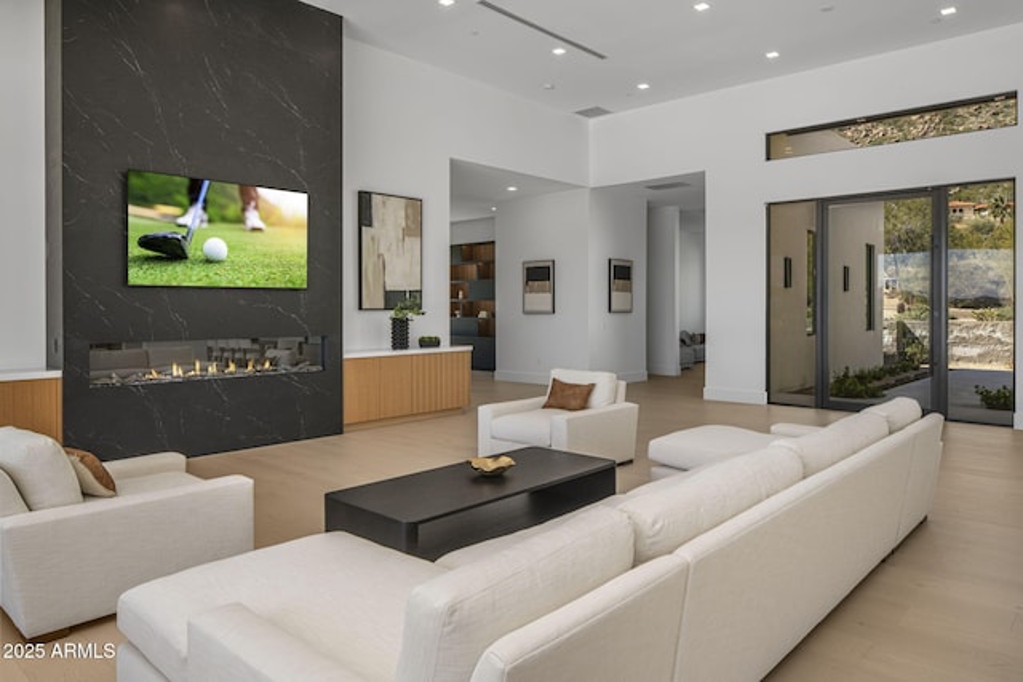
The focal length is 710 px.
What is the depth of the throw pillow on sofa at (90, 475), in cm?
297.1
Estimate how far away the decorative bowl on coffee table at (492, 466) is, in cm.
362.1
